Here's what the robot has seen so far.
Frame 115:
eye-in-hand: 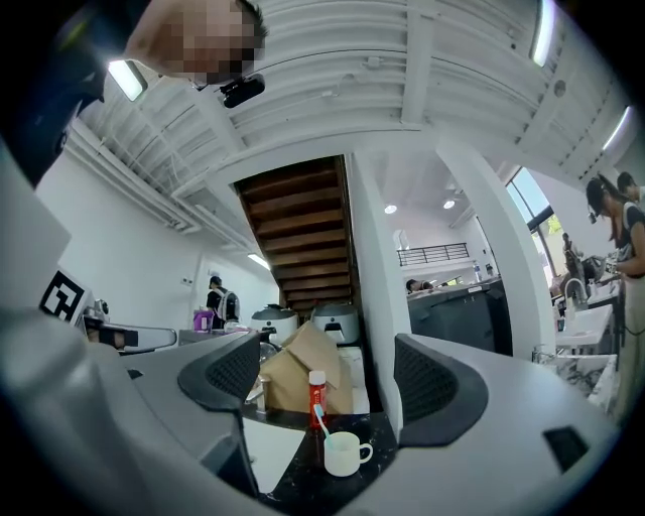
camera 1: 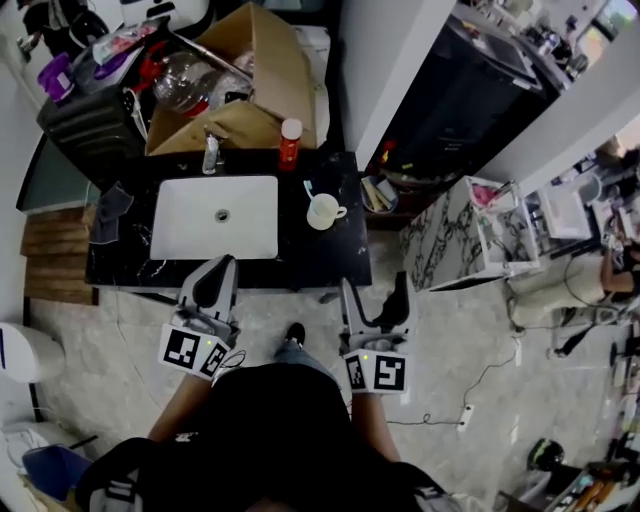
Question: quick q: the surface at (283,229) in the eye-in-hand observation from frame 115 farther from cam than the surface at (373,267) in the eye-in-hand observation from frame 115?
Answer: Yes

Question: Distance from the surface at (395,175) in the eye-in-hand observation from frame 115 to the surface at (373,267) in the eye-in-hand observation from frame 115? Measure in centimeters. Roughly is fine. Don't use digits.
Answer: Four hundred fifty-two centimetres

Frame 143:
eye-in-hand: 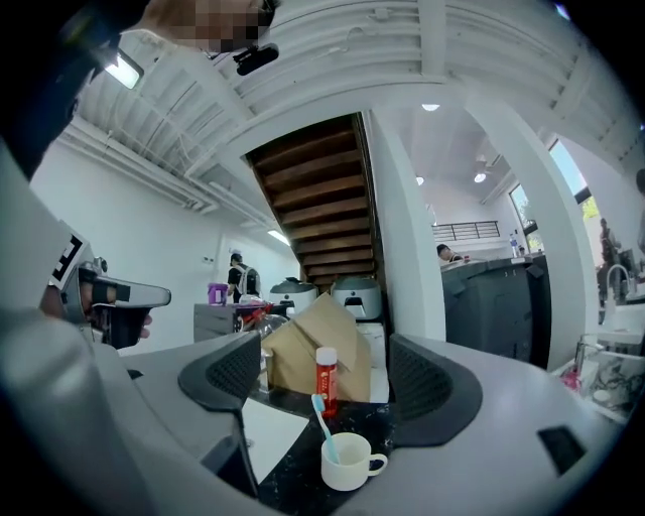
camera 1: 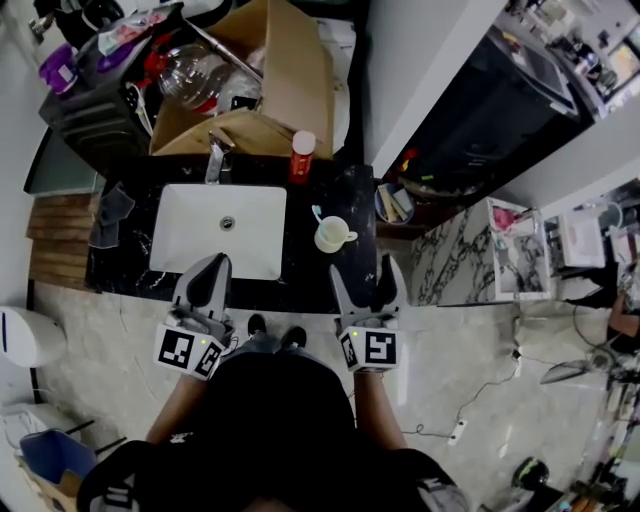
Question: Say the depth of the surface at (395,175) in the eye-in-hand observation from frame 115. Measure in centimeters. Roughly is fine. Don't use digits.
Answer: Four hundred twenty-two centimetres

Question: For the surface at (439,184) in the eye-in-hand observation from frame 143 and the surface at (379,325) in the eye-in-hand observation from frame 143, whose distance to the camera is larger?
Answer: The surface at (439,184) in the eye-in-hand observation from frame 143

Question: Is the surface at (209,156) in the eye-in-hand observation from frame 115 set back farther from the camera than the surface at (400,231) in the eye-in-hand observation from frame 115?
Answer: No

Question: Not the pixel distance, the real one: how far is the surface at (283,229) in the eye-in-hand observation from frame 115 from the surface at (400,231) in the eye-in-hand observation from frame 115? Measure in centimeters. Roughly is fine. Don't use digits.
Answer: Six hundred forty-six centimetres

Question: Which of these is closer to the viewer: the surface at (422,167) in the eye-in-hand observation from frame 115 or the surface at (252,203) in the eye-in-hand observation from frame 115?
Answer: The surface at (252,203) in the eye-in-hand observation from frame 115

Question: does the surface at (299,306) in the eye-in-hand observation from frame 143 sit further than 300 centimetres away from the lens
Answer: No

